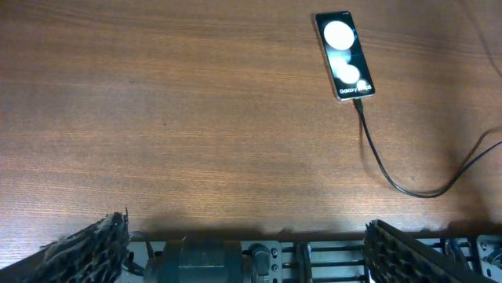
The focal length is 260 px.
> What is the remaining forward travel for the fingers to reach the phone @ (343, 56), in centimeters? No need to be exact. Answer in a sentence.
In the pointing direction, the distance still to close between the jaws and the phone @ (343, 56) is 39 cm.
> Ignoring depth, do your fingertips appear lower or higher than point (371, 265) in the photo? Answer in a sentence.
In the photo, the fingertips appear higher than point (371, 265).
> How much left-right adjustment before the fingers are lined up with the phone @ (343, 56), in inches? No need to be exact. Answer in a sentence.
Taken left-right from the claw, the phone @ (343, 56) is located 6 in right.
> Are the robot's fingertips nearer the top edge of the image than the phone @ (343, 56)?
No.
